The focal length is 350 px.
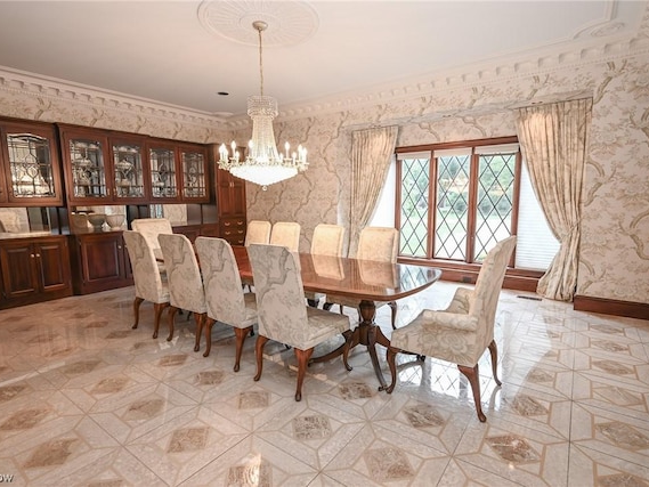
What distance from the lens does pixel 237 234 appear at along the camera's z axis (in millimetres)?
6074

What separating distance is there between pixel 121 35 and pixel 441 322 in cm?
328

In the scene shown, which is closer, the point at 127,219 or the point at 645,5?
the point at 645,5

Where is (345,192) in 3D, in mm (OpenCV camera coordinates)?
(300, -761, 5245)

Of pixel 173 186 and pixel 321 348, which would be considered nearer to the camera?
pixel 321 348

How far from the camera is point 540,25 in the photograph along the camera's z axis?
2824 mm

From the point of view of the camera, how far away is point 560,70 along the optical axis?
11.3 ft

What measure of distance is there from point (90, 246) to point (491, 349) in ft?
14.7

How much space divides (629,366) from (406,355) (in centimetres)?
149

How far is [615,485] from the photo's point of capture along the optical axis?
1.48 meters

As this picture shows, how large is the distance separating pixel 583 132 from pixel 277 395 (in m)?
3.91

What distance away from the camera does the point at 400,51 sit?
3.28m

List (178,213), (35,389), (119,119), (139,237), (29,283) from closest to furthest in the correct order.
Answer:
(35,389) → (139,237) → (29,283) → (119,119) → (178,213)

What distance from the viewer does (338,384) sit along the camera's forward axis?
7.44 feet

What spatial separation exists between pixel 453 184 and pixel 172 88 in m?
3.81

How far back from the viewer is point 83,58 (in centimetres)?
332

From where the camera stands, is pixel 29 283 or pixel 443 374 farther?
pixel 29 283

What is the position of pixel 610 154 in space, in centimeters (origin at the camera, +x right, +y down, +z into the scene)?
(266, -83, 333)

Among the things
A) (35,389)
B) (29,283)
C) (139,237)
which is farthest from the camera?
(29,283)

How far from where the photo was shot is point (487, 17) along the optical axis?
2.68 metres

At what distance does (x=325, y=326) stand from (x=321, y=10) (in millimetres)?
2219

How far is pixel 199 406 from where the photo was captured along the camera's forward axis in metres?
2.03

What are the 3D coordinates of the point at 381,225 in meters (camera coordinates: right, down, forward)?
(0.86, -0.27, 5.35)
